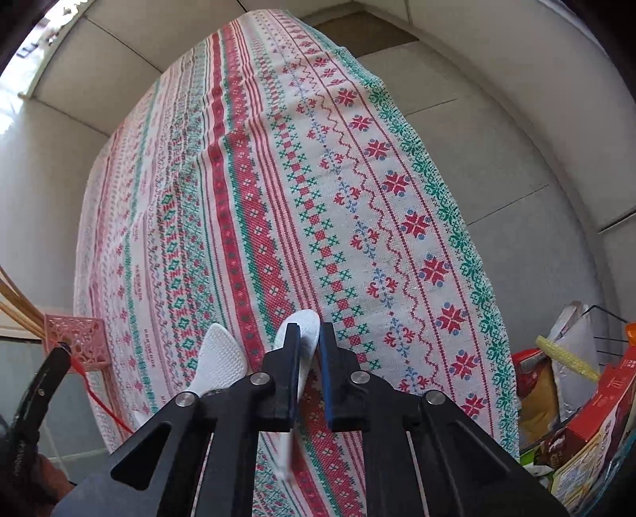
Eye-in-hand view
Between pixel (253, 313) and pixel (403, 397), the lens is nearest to pixel (403, 397).
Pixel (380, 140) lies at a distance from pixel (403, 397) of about 15cm.
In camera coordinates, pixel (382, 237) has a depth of 14cm.
